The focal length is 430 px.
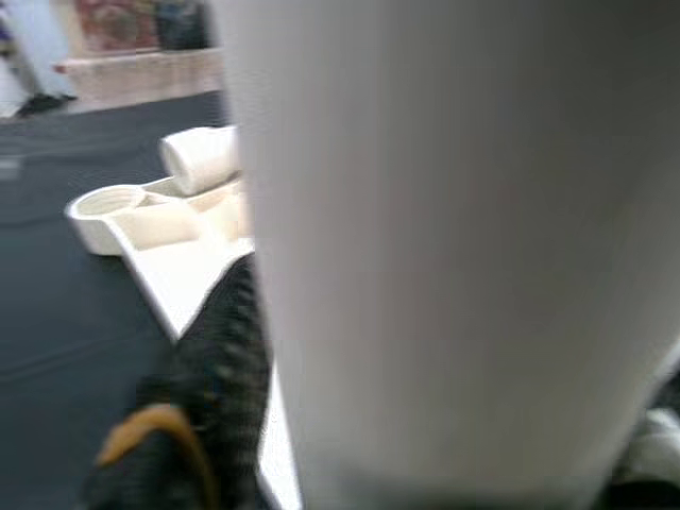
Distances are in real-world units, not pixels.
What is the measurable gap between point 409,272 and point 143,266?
0.938 ft

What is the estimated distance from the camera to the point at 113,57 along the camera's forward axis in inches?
41.17

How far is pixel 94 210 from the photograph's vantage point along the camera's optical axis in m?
0.334

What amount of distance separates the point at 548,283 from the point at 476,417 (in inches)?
0.95

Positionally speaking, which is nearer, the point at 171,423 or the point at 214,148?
the point at 171,423

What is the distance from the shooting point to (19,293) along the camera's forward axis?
0.310m

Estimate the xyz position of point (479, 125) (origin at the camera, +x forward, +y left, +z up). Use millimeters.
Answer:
(45, -14, 13)

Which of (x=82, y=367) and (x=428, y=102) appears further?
(x=82, y=367)

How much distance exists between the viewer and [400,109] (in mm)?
45

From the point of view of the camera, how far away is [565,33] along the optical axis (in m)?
0.041

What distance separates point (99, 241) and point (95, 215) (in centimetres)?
2.1

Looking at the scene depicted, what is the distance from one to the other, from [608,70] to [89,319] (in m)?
0.322

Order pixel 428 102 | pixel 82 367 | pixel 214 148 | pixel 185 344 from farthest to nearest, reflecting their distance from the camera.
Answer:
pixel 214 148 > pixel 82 367 > pixel 185 344 > pixel 428 102

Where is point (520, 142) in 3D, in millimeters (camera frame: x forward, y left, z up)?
(45, -19, 11)

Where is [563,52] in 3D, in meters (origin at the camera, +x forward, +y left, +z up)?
(0.042, -0.022, 0.020)

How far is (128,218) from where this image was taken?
0.310 metres

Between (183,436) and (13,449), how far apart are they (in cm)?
22.0

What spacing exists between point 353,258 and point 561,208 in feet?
0.081

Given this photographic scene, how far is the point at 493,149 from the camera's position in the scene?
0.045 metres

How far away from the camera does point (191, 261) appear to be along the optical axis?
0.298 metres

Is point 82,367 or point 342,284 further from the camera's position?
point 82,367

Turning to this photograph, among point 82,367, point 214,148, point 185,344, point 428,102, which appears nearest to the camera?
point 428,102

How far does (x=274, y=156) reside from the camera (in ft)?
0.178
